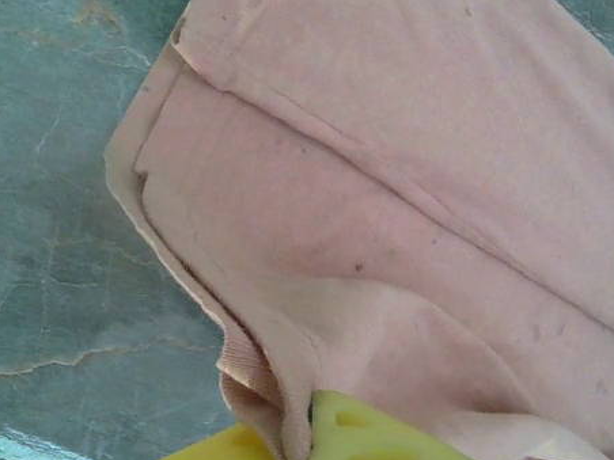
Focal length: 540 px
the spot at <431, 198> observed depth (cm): 26.3
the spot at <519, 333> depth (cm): 28.7
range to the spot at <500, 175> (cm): 27.8
